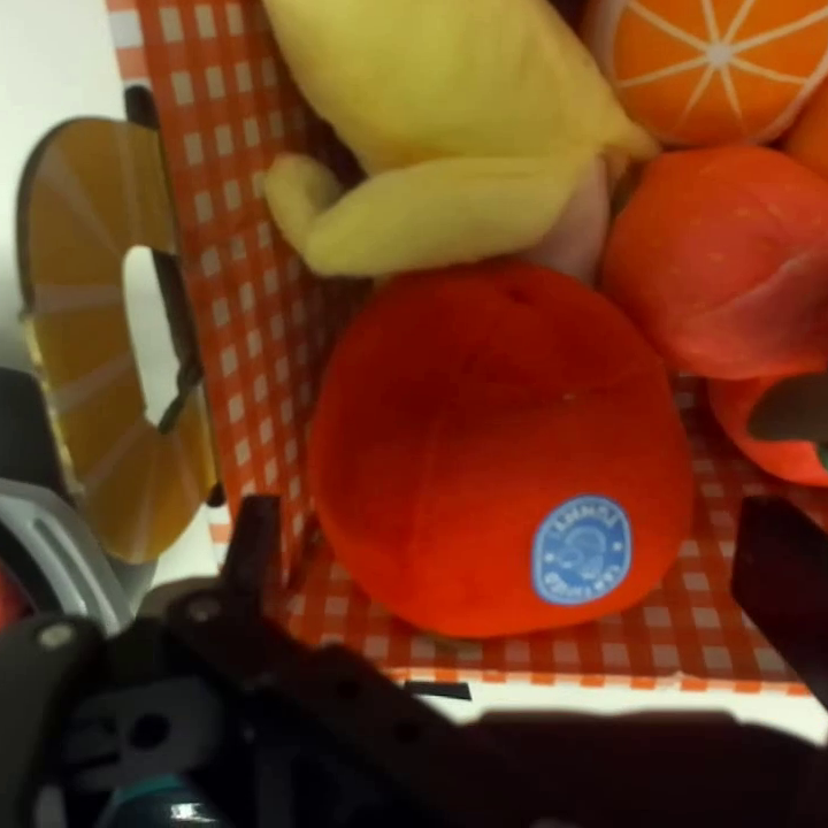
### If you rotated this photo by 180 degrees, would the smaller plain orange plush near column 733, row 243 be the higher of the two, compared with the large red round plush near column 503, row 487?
no

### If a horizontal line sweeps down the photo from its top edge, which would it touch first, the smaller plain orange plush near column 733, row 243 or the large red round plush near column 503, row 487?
the smaller plain orange plush

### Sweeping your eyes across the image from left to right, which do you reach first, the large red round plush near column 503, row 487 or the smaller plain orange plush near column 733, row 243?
the large red round plush

